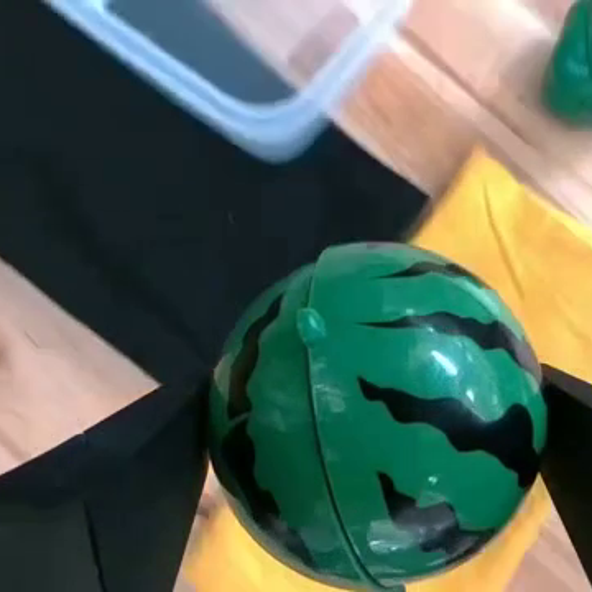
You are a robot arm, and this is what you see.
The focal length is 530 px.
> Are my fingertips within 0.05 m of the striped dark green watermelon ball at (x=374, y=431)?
yes
